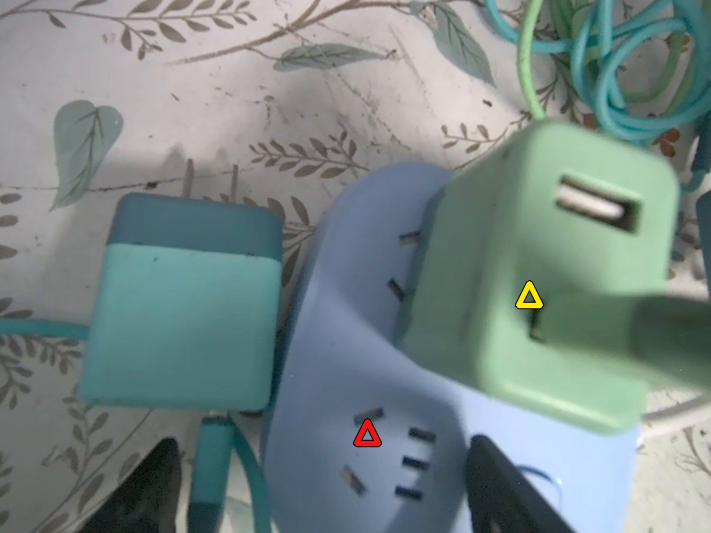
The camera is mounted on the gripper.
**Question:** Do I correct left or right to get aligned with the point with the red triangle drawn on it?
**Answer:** Right

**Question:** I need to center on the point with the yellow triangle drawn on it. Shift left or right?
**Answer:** Right

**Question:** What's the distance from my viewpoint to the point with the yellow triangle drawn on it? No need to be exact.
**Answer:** 2 inches

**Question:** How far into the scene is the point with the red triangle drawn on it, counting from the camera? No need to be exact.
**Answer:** 4 inches

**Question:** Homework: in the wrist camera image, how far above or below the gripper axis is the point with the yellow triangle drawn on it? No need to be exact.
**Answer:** Up 2 inches

